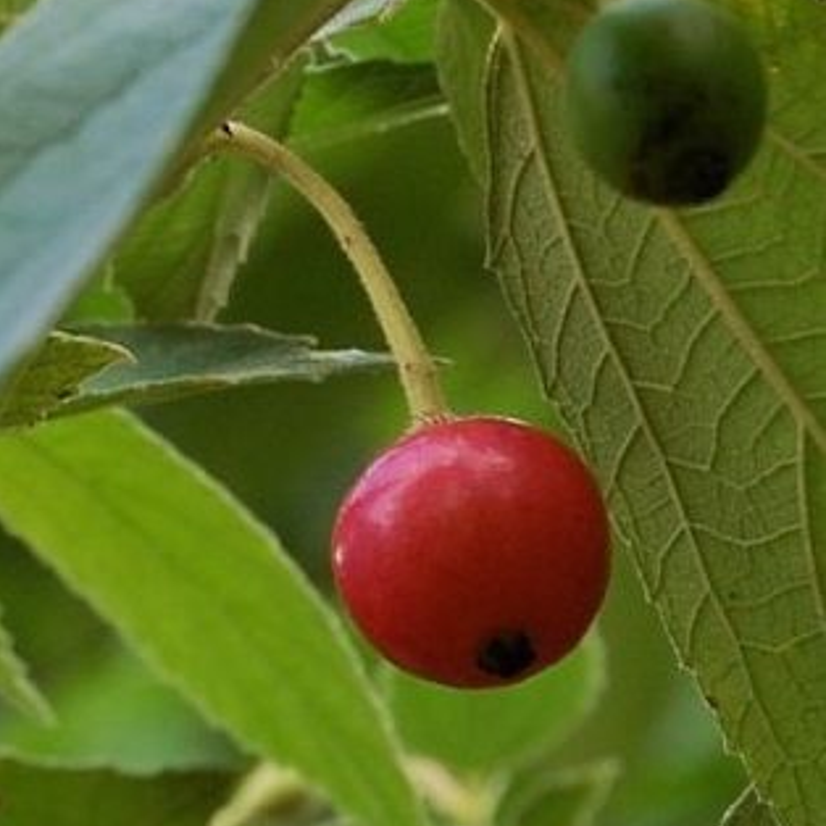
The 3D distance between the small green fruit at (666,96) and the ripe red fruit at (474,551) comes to 3cm.
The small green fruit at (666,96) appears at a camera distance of 18cm.
